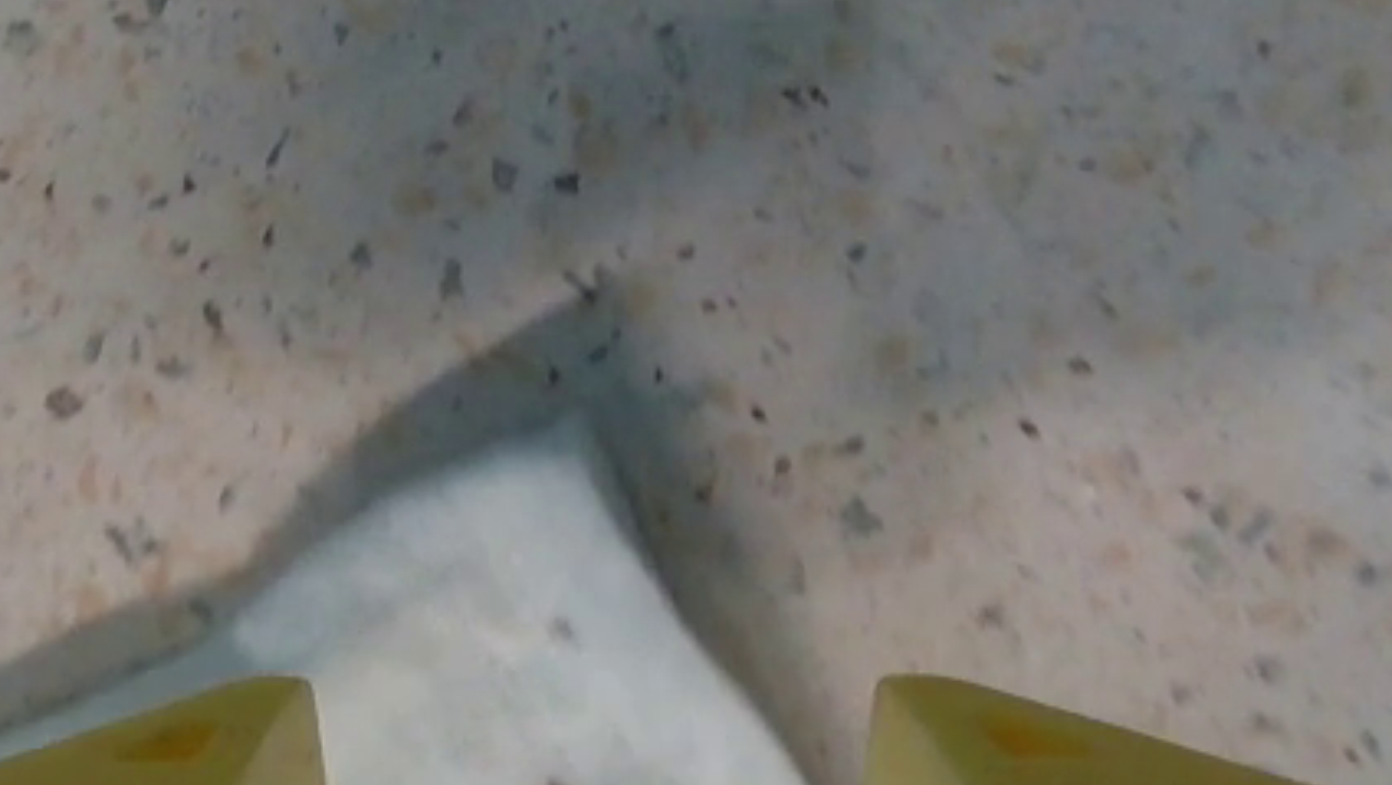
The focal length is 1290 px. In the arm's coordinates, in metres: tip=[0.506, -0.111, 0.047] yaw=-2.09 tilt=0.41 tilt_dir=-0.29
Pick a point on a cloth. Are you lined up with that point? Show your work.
Cloth: at (536, 678)
Where the gripper would land: (620, 614)
Error right in the picture: about -0.009 m
Error up in the picture: about -0.007 m
Picture right, in the arm's axes = (cos(yaw), sin(yaw)) = (cos(-2.09), sin(-2.09)) = (-0.496, -0.868)
Picture up, in the arm's axes = (-sin(yaw), cos(yaw)) = (0.868, -0.496)
Move = error right * picture right + error up * picture up = -0.009 * (-0.496, -0.868) + (-0.007) * (0.868, -0.496) = (-0.002, 0.011) m
Target = tip + move = (0.506, -0.111) + (-0.002, 0.011) = (0.504, -0.100) m
Length of the move = sqrt((-0.002)^2 + 0.011^2) = 0.011 m
Lined up (within 0.02 m)? 0.011 < 0.02, so yes
